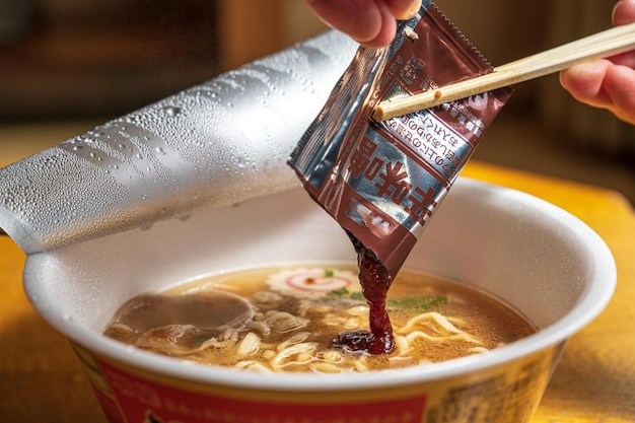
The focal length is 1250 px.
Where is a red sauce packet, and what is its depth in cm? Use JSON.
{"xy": [397, 147], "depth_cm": 34.0}
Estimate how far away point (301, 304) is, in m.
0.390
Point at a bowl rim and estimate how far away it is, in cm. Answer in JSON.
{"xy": [385, 376], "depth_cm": 27.4}
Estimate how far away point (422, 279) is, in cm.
41.2
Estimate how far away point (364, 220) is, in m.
0.336
